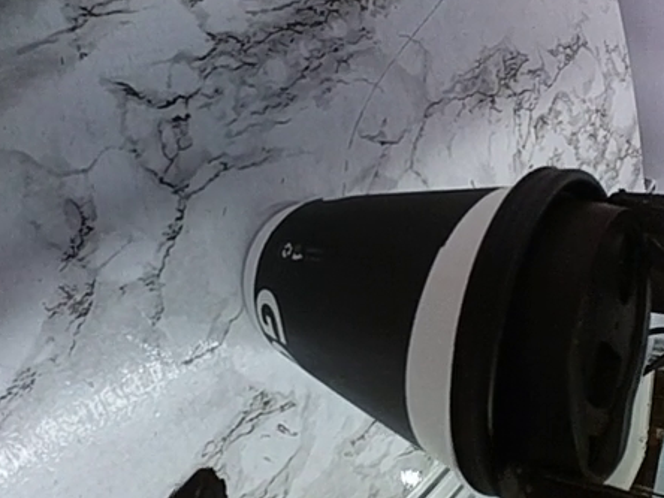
[INFO] real distance the surface at (471, 275) to the surface at (66, 416): 135 millimetres
[INFO] depth at the surface at (471, 275): 98 millimetres
[INFO] camera distance the surface at (503, 9) minus the surface at (434, 169): 40 millimetres
[INFO] distance from the surface at (32, 429) to the surface at (434, 169): 219 millimetres
[INFO] the surface at (254, 85) camera distance: 184 millimetres
[INFO] nearest pick (the surface at (66, 416), the surface at (515, 362)): the surface at (515, 362)
[INFO] the surface at (32, 429) depth estimate: 138 millimetres
